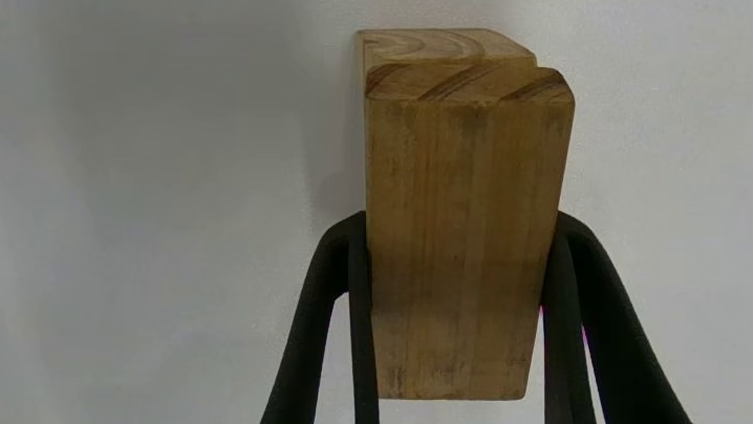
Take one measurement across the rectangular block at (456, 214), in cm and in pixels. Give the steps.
Real size ≈ 3.3 cm
Edges: (366, 216), (557, 213)
Apparent size = √((557 − 366)² + (216 − 213)²) = 191 px
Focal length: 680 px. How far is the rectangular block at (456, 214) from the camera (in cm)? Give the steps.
Distance = focal length × real size / apparent size = 680 × 3.3 / 191 = 11.7 cm
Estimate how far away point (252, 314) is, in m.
0.191
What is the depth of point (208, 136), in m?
0.169
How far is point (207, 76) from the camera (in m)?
0.163
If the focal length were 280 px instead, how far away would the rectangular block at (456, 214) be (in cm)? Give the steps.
Distance = focal length × real size / apparent size = 280 × 3.3 / 191 = 4.8 cm
